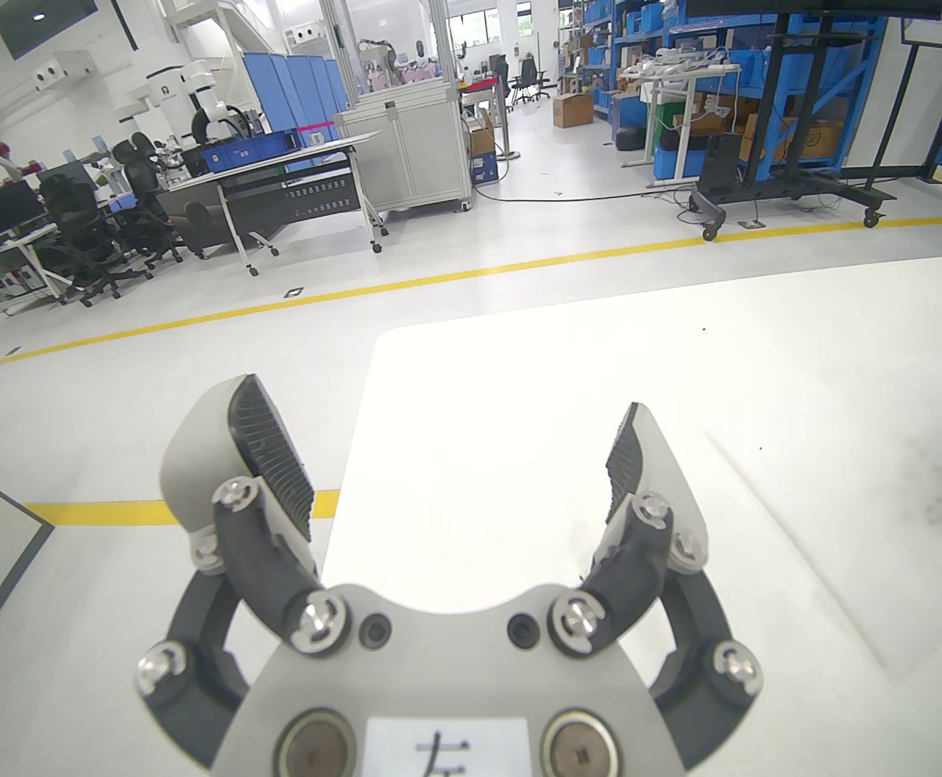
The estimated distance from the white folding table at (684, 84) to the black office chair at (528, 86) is 387.4 centimeters.
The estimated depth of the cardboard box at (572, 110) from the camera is 453.3 centimeters.
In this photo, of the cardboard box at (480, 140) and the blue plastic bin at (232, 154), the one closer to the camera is the blue plastic bin.
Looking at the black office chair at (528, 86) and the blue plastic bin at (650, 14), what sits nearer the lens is the blue plastic bin.
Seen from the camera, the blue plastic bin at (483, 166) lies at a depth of 332.1 centimeters.
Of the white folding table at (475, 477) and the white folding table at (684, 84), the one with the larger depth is the white folding table at (684, 84).
